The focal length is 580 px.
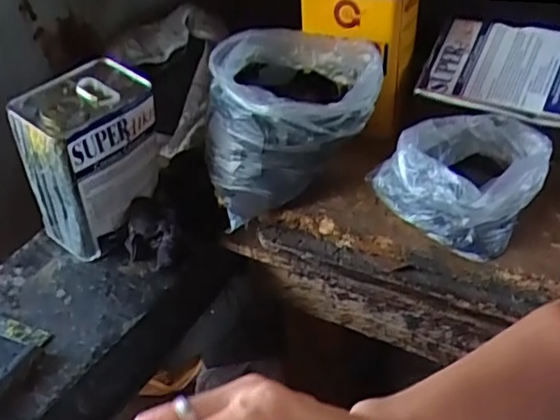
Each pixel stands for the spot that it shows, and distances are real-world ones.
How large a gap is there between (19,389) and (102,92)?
0.382 m

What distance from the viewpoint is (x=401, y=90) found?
38.58 inches

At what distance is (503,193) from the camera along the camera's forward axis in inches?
27.64

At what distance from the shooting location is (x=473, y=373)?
1.119 ft

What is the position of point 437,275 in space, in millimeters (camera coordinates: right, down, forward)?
(197, 82, 732)

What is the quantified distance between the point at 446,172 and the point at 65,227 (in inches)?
20.82

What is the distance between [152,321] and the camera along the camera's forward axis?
793 millimetres

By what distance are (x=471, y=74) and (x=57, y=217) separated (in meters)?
0.663

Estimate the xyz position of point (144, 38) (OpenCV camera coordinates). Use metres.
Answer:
(-0.291, -0.369, 1.259)

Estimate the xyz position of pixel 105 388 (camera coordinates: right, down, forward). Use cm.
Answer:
(-21.4, 21.8, 71.6)

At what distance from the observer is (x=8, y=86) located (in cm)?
117.7

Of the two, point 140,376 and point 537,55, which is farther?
point 537,55

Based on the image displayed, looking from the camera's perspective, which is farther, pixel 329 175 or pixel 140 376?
pixel 329 175

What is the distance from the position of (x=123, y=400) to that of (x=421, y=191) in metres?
0.452

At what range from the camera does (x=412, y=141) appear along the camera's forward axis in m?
0.746

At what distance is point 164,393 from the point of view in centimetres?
118.8

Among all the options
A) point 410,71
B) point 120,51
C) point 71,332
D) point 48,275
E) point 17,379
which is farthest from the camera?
point 120,51

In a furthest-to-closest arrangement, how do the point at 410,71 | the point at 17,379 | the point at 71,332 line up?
1. the point at 410,71
2. the point at 71,332
3. the point at 17,379

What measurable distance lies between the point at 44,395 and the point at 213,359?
51.0 centimetres

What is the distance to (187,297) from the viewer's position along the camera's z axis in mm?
867

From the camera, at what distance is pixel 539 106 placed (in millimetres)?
853

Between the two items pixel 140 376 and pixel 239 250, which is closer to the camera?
pixel 140 376

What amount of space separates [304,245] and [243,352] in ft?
1.436
